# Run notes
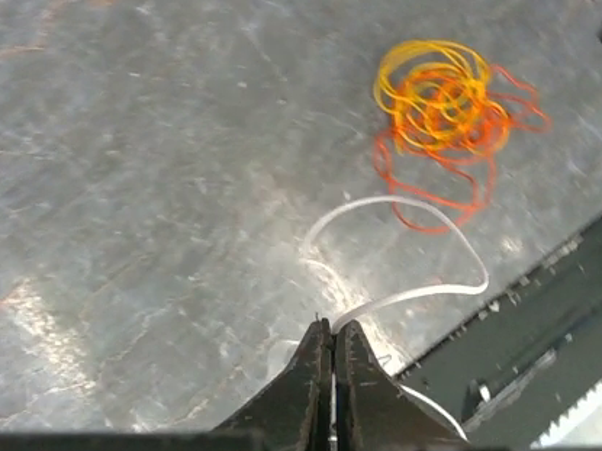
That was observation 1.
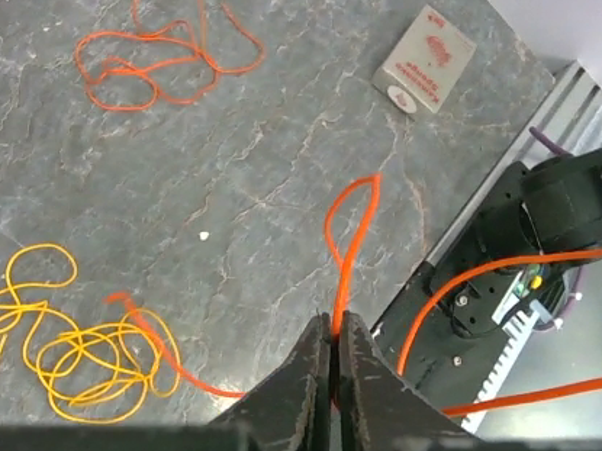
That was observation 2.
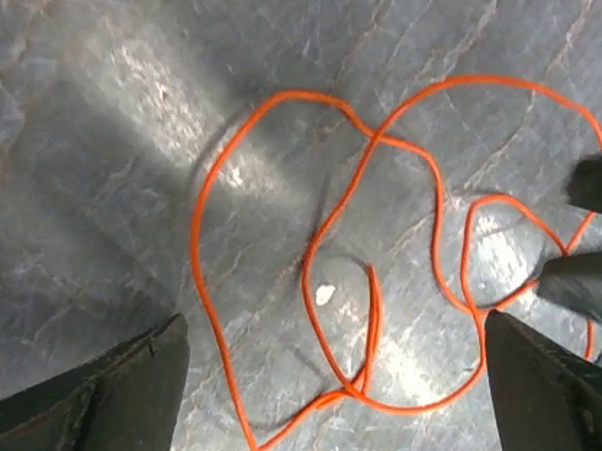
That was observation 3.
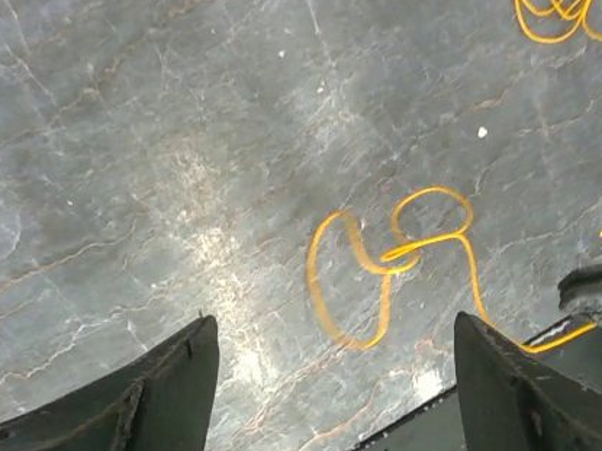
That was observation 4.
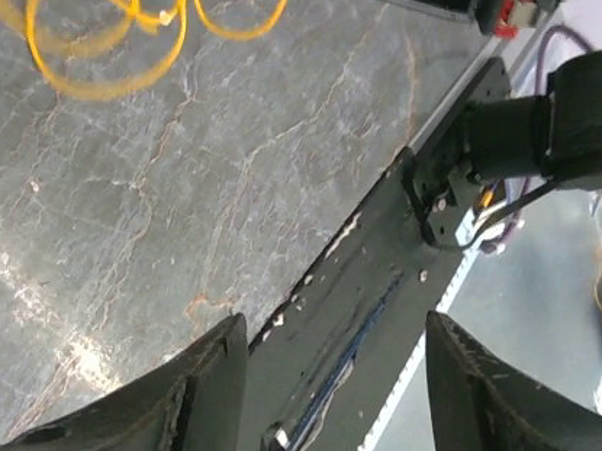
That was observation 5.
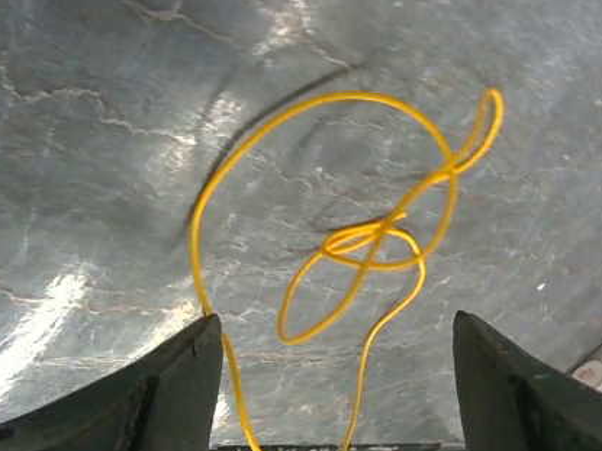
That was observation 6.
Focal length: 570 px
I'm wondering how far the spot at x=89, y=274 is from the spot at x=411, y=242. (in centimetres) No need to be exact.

Roughly 11cm in a straight line.

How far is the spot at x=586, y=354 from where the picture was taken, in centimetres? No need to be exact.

Approximately 49cm.

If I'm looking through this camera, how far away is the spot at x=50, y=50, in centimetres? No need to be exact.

11cm.

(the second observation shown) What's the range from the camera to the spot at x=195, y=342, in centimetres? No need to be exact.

Approximately 41cm.

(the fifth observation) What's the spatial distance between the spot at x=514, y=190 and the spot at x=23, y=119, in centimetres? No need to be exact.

It's about 43cm.

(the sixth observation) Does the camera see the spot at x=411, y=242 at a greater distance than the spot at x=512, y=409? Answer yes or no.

yes

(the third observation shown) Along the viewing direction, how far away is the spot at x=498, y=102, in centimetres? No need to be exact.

Depth: 19cm.

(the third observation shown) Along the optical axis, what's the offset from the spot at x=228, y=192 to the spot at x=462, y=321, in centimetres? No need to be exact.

Around 6cm deeper.

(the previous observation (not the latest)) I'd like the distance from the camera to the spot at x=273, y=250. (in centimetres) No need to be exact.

31cm, roughly.

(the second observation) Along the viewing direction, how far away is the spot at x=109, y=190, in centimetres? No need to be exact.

Somewhere near 42cm.

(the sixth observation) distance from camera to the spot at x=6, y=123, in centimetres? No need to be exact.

Depth: 12cm.

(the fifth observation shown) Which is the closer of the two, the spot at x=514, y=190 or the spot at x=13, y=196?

It looks like the spot at x=13, y=196 is nearer.

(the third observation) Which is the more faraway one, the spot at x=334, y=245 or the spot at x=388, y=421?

The spot at x=388, y=421 is the more distant one.

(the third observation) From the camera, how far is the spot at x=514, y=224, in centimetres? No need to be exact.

The camera is 21cm from the spot at x=514, y=224.

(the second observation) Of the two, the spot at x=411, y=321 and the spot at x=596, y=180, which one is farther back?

Looks like the spot at x=411, y=321.

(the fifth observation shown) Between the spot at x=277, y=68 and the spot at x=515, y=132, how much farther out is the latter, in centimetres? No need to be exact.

Estimated 10cm.

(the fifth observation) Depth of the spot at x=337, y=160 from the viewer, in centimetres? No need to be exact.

I'd estimate 35cm.

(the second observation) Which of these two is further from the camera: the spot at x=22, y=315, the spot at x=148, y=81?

The spot at x=148, y=81, by depth.

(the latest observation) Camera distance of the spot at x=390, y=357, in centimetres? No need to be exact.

It's about 28cm away.

